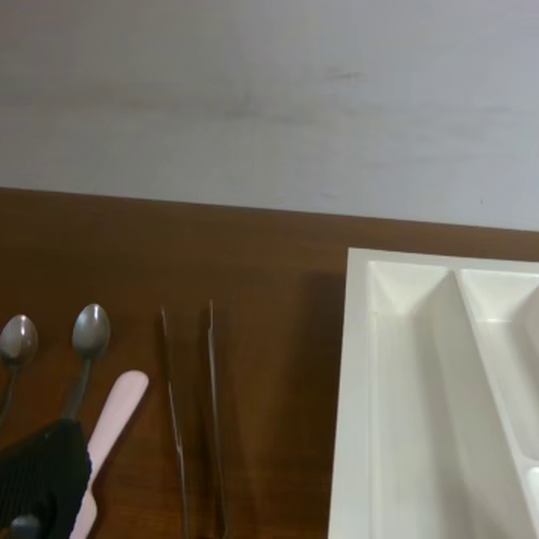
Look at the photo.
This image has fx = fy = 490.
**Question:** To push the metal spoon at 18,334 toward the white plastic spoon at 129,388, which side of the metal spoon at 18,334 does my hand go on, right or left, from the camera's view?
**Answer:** left

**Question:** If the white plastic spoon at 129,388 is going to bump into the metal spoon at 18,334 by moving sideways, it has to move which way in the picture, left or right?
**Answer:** left

